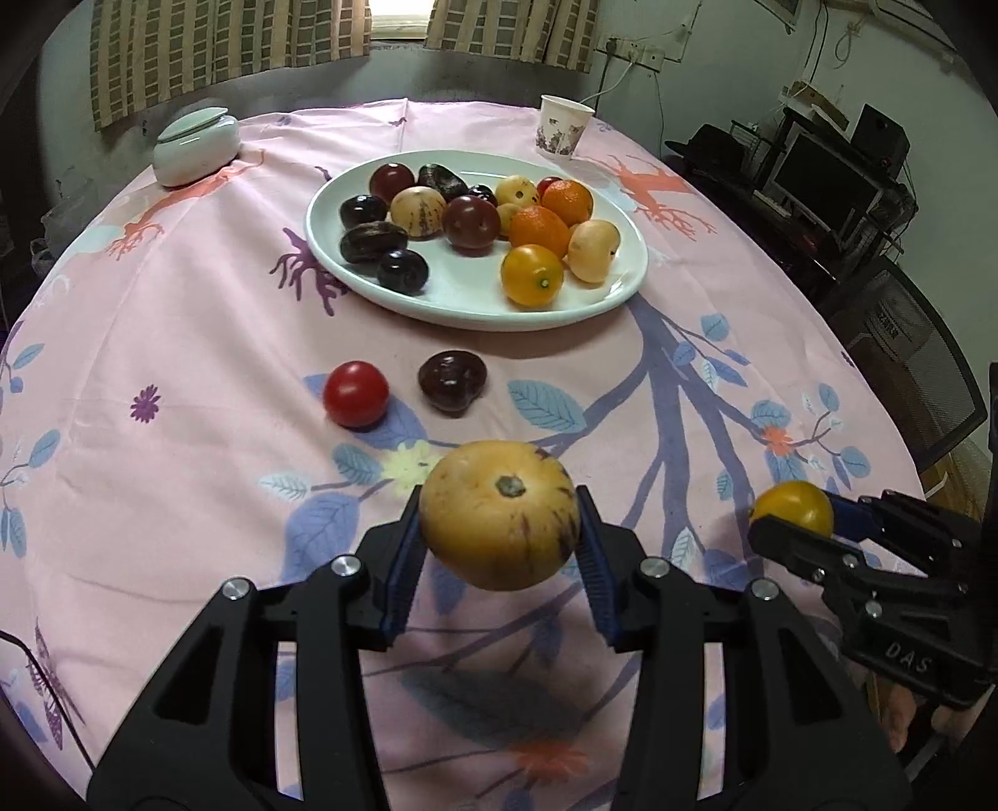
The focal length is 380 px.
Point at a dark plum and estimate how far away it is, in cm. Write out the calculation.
Location: (452, 380)
Edge pixels: (429, 404), (474, 354)
Size in the image = √((474 − 429)² + (404 − 354)²) = 67 px
Actual size ≈ 3.3 cm
Depth = focal length × actual size / size in the image = 380 × 3.3 / 67 = 18.7 cm
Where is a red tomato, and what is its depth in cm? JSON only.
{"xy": [355, 394], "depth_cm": 16.0}
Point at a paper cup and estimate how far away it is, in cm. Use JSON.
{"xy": [564, 128], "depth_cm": 40.0}
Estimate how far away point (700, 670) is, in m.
0.046
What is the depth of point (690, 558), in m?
0.159
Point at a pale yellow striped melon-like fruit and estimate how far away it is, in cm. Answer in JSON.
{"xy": [499, 514], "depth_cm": 9.0}
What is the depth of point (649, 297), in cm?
27.5
